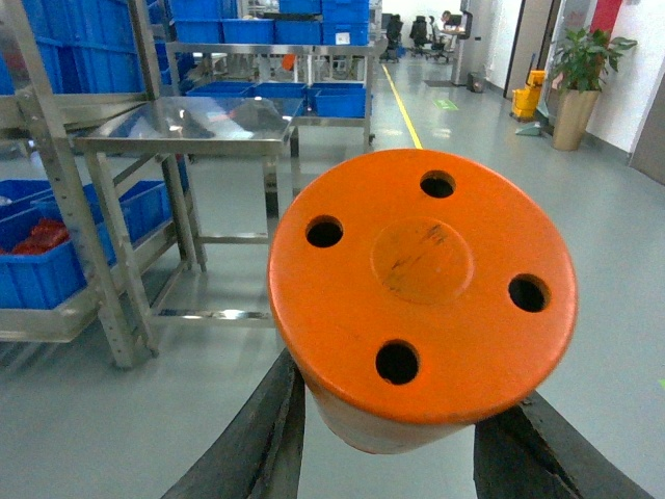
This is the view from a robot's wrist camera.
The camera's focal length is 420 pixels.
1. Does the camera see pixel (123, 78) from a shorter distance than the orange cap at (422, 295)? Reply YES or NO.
NO
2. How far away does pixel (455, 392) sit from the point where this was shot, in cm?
6.0 centimeters
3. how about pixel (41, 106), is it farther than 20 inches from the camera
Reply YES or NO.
YES
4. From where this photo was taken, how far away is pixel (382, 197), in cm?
6.8 centimeters
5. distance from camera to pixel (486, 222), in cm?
6.6 centimeters
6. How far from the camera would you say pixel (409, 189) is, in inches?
2.7 inches
